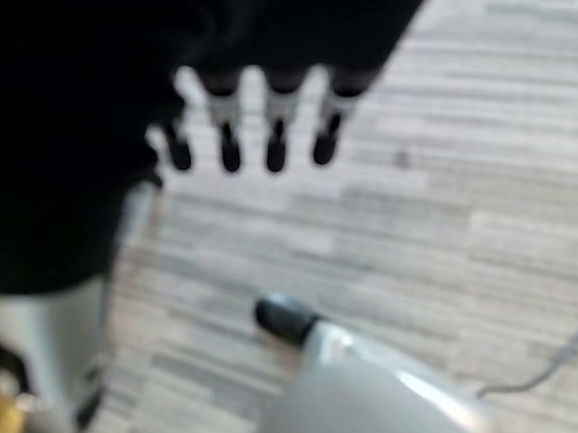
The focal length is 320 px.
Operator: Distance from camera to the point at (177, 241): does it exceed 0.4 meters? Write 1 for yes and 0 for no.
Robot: 1
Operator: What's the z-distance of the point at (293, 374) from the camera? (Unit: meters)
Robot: 0.47 meters or so.
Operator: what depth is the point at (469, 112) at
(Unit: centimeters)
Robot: Maybe 55 centimeters.
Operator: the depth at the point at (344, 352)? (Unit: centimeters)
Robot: I'd say 24 centimeters.
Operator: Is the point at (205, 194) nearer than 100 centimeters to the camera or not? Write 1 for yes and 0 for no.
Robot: 1
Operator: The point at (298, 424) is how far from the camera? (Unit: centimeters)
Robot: 13 centimeters from the camera.
